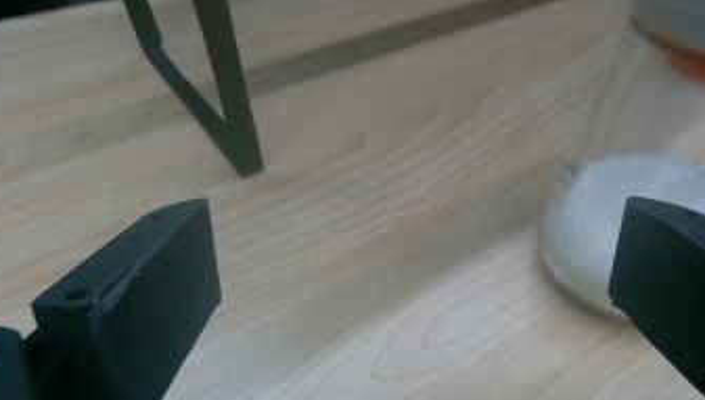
Between pixel column 70, row 17 and pixel column 28, row 91, which is nearer the lens?
=> Pixel column 28, row 91.
Is pixel column 492, row 187 further away from the camera than pixel column 281, row 386? Yes or no?
=> Yes.
Estimate how far from the lens pixel column 293, row 319 is.
=> 21.8 cm.
How much distance separates the camera from pixel column 415, row 250?
=> 24.2 cm.
distance camera pixel column 471, row 327
=> 20.8 cm.
